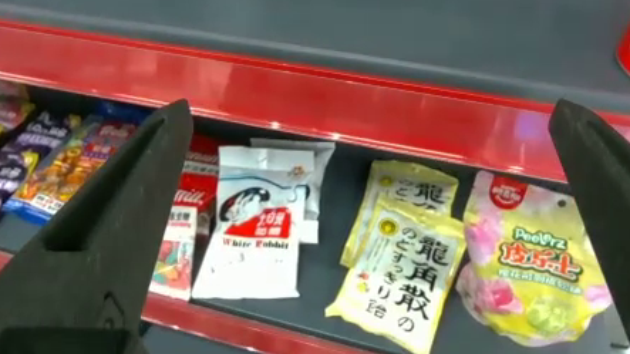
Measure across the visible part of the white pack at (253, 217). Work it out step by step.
Actual size ≈ 20.6 cm
Edge pixels: (244, 298), (262, 148)
Size in pixels = √((262 - 244)² + (298 - 148)²) = 151 px
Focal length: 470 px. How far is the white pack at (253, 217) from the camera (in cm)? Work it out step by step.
Depth = focal length · actual size / size in pixels = 470 · 20.6 / 151 = 64.1 cm
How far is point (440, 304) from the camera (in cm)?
56.9
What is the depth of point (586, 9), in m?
0.285
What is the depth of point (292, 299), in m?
0.593
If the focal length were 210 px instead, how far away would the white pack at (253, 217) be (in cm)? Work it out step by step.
Depth = focal length · actual size / size in pixels = 210 · 20.6 / 151 = 28.6 cm
